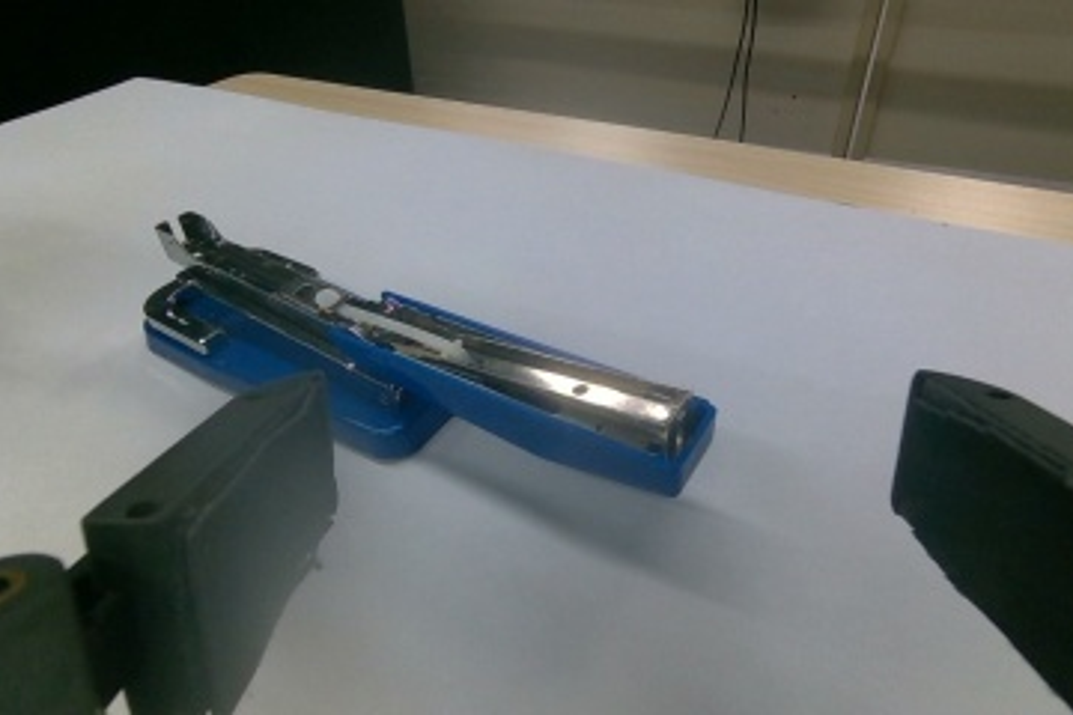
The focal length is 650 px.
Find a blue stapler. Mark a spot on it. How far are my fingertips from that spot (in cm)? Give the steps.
Where the fingertips would meet: at (607, 394), depth ≈ 11.2 cm
Blue stapler: at (248, 320), depth ≈ 22.0 cm
Forward = object depth - fingertip depth = 22.0 - 11.2 = 10.8 cm
Right of the fingertips ≈ -11.3 cm
Down from the fingertips ≈ -1.9 cm
Straight-line distance = sqrt(forward^2 + right^2 + down^2) = sqrt(10.8^2 + (-11.3)^2 + (-1.9)^2) = 15.7 cm
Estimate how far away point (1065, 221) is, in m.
0.320
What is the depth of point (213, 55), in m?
0.929
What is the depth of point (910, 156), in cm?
128.5
